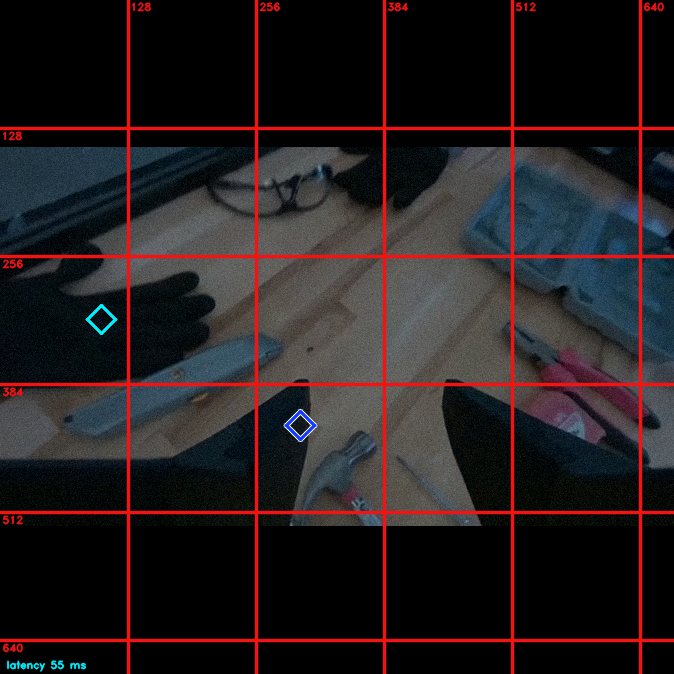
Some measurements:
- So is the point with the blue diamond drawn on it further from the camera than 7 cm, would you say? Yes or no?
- yes
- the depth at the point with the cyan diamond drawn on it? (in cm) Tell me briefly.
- 25.6 cm or so.
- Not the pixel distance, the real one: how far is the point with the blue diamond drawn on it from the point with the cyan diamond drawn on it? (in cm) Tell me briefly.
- Roughly 24.2 cm in a straight line.
